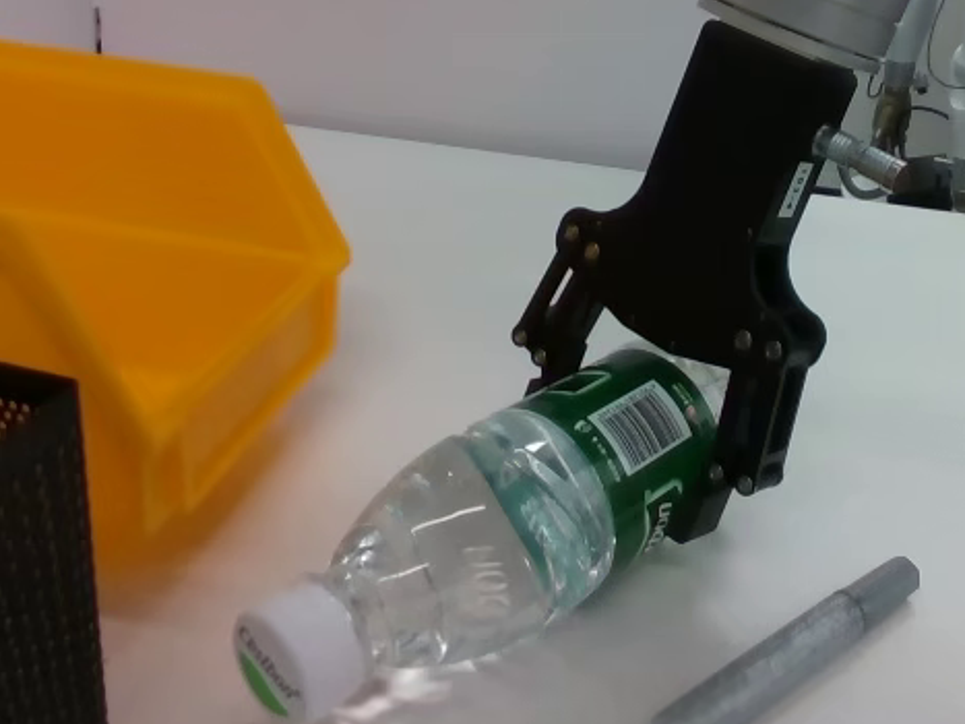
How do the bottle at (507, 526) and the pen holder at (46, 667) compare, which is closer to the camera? In this photo, of the bottle at (507, 526) and the pen holder at (46, 667), the one closer to the camera is the pen holder.
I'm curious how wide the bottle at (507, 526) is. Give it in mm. Width-wise, the bottle at (507, 526) comes in at 53 mm.
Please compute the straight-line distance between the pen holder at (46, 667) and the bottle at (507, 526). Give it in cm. The 3D distance between the pen holder at (46, 667) and the bottle at (507, 526) comes to 10 cm.
